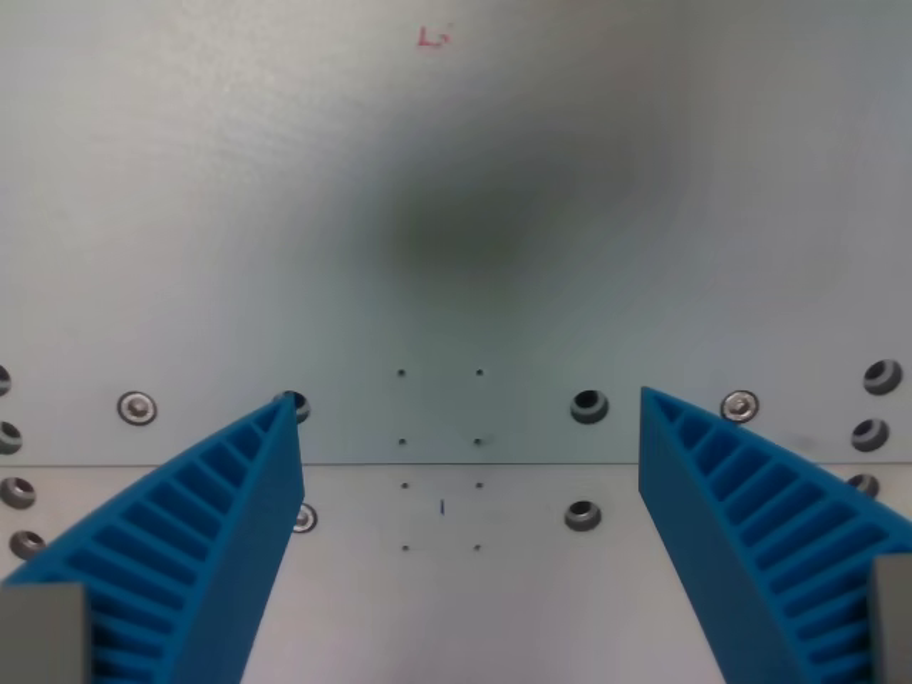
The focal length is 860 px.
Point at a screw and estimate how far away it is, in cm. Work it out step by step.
Position in the image: (582, 515)
Opposite edges: (565, 515), (600, 515)
Size in the image = 600 − 565 = 35 px
Real size ≈ 1.8 cm
Distance from the camera = focal length × real size ÷ size in the image = 860 × 1.8 ÷ 35 = 44.2 cm
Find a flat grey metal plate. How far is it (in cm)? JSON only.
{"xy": [470, 171], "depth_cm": 36.8}
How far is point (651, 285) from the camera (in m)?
0.389
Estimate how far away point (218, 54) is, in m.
0.348
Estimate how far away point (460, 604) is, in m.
0.458
